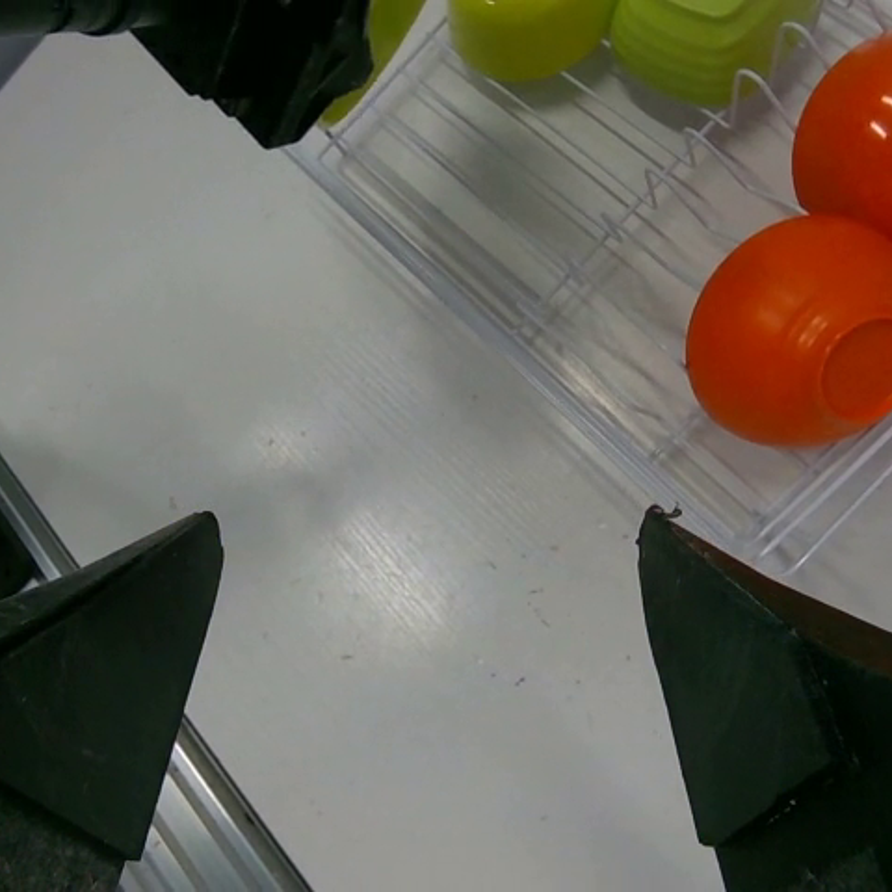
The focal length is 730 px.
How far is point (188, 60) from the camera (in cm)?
26.0
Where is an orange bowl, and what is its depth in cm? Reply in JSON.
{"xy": [805, 342], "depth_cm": 30.1}
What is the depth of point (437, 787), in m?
0.43
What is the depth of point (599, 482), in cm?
42.8
